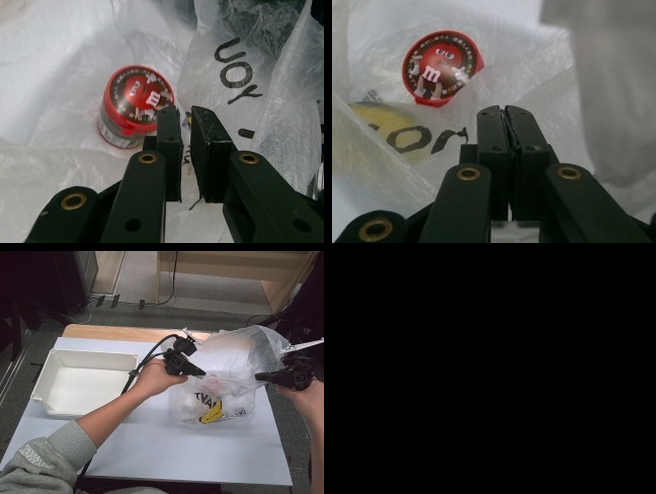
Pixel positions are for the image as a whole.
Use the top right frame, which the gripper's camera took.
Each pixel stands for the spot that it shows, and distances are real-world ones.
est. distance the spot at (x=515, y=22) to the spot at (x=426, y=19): 10.5 centimeters
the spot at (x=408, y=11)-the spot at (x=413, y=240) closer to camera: The spot at (x=413, y=240)
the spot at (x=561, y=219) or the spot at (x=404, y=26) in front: The spot at (x=561, y=219)
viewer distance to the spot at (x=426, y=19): 32.4 centimeters
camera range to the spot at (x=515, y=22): 30.4 centimeters
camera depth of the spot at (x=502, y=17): 30.9 centimeters
